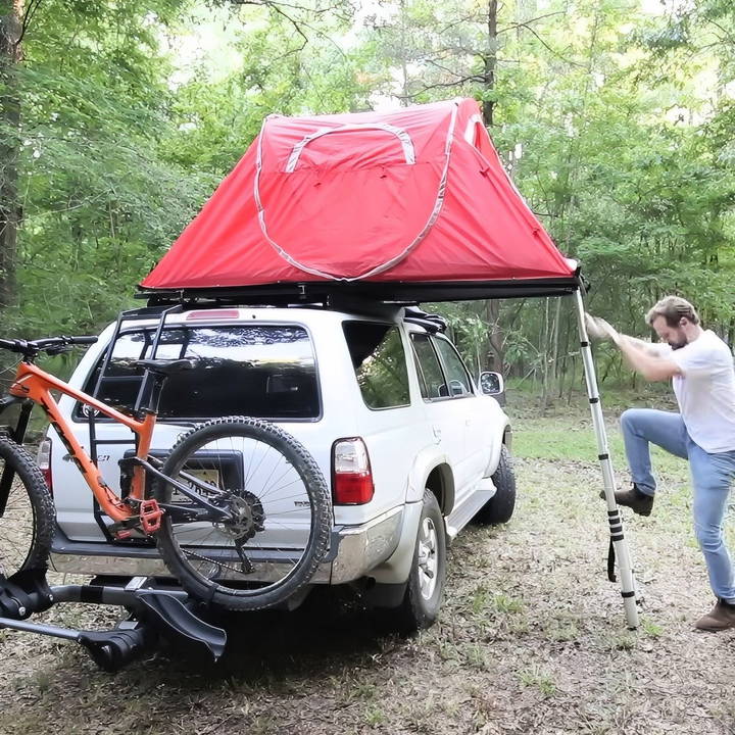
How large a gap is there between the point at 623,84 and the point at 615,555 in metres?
12.8

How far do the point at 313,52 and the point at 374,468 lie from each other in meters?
11.2

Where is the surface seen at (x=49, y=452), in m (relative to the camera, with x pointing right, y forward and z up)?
(-1.60, 3.48, -0.43)

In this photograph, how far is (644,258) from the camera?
52.5ft

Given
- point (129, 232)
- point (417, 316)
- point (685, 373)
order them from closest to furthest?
point (685, 373), point (417, 316), point (129, 232)

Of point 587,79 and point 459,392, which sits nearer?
point 459,392

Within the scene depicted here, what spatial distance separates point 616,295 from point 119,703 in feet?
56.5

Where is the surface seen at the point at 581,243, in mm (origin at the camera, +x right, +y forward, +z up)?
(5009, 16203, 2905)

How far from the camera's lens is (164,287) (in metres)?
4.34

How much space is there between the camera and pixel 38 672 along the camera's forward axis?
3.65 metres

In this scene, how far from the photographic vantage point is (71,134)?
7211 mm

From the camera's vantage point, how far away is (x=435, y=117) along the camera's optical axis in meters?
4.40

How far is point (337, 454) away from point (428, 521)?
3.80ft

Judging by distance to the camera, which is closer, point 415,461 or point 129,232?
point 415,461

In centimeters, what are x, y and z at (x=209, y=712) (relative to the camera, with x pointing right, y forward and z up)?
(-72, 317, -158)

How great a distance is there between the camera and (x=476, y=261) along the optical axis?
12.8 feet

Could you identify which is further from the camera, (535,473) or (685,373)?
(535,473)

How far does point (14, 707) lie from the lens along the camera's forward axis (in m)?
3.29

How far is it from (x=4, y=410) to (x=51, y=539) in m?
0.61

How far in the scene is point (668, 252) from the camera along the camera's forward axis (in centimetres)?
1656

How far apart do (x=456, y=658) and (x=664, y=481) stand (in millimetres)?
6052

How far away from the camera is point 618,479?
915 centimetres

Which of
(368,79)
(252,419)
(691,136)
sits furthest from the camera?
(368,79)
